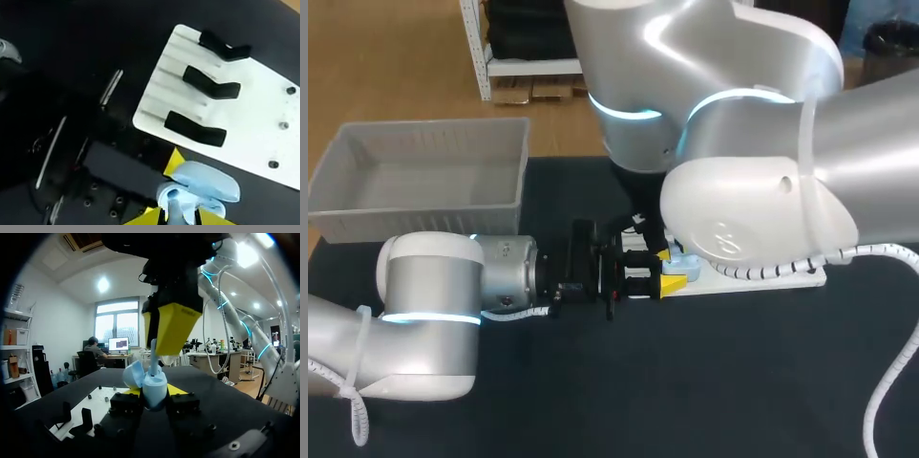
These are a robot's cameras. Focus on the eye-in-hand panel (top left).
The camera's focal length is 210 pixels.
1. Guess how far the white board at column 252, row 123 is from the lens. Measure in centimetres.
26.2 cm
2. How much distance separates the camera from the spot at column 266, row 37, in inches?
11.7 in
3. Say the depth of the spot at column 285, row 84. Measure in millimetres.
277 mm
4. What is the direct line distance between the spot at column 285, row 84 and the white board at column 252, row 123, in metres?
0.094 m
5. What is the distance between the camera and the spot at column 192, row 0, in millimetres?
299 mm
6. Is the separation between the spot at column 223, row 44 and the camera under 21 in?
yes
